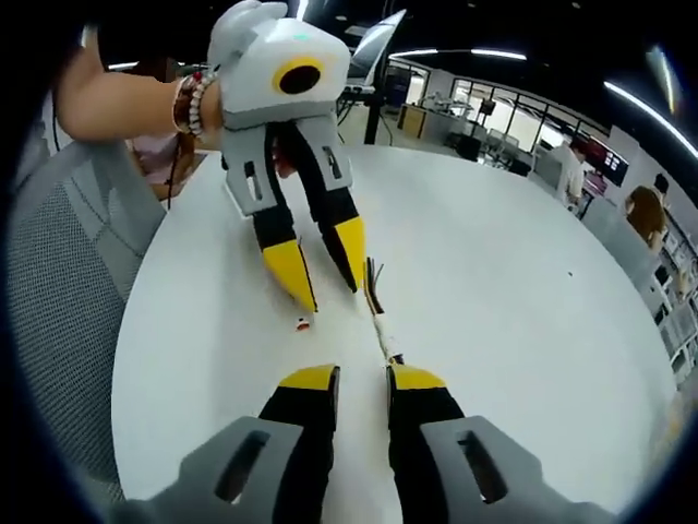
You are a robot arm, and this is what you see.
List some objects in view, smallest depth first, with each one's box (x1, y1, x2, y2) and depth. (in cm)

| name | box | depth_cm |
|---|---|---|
| white cable | [373, 314, 397, 361] | 15.8 |
| computer monitor | [479, 99, 496, 116] | 325.8 |
| gray mesh chair | [498, 134, 519, 167] | 396.0 |
| gray mesh chair | [485, 129, 504, 152] | 413.4 |
| gray mesh chair | [472, 122, 488, 142] | 414.1 |

